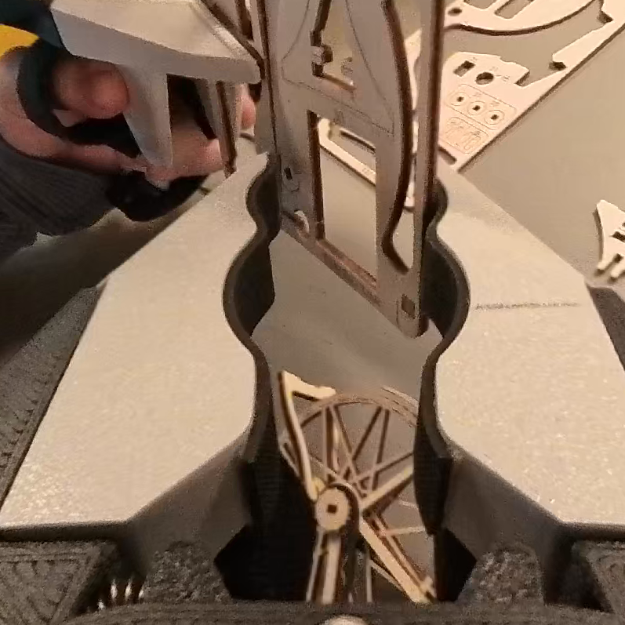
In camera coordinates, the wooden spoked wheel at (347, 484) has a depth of 8.3 in.
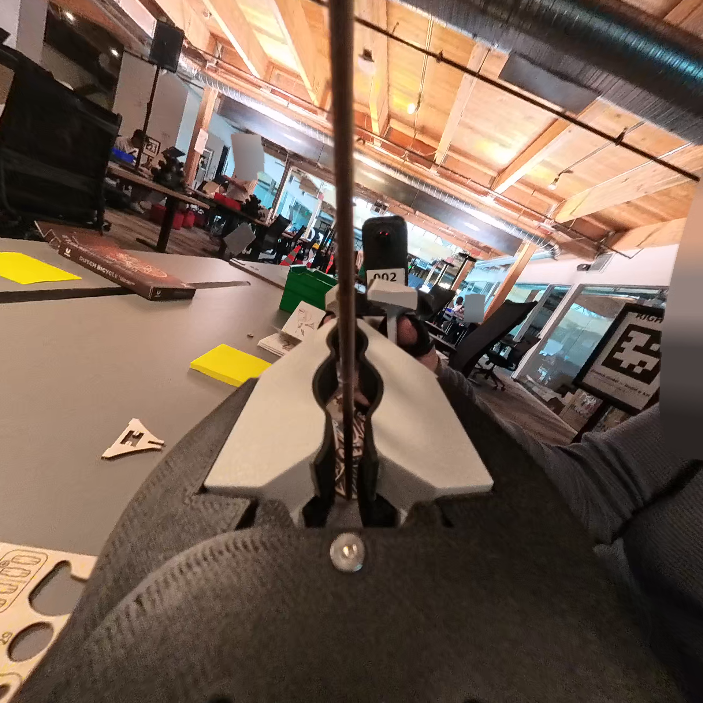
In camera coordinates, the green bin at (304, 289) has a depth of 26.8 in.
